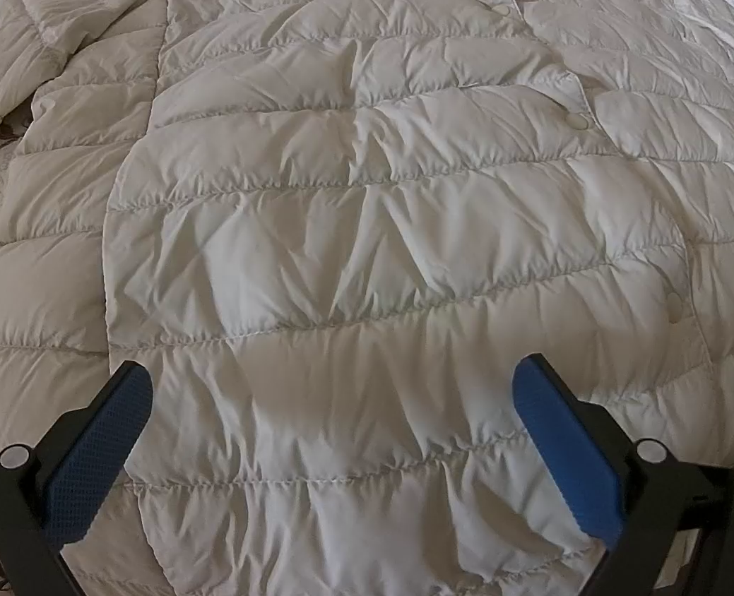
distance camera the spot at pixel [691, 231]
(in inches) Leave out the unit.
5.7
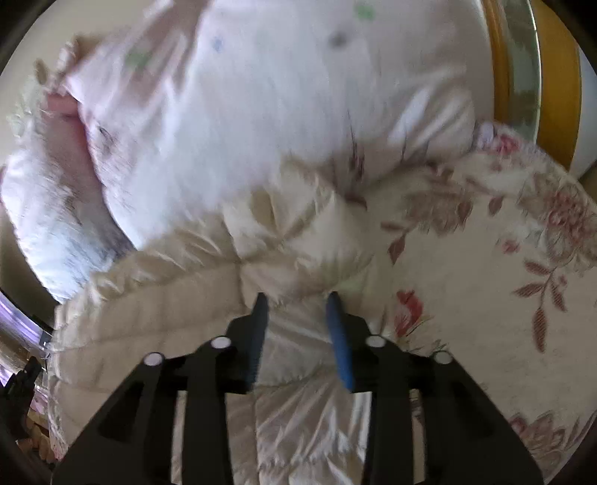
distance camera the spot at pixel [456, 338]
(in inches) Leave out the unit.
5.0
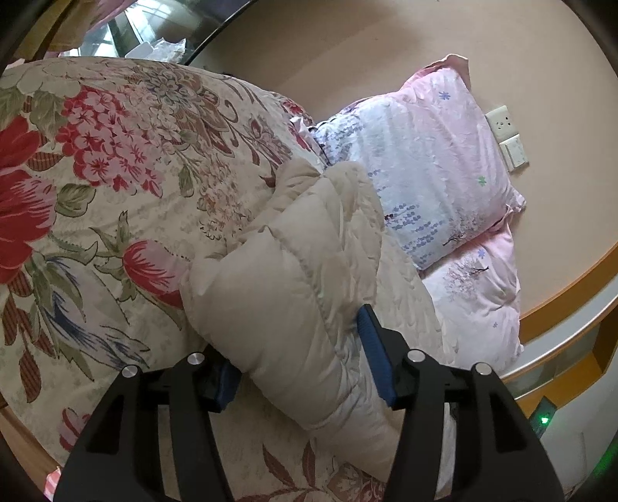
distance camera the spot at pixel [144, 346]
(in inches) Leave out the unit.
3.0
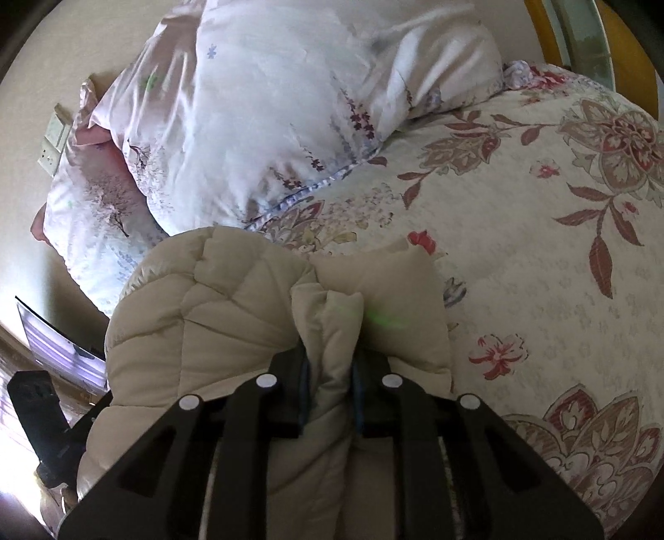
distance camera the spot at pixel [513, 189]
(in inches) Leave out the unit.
5.5
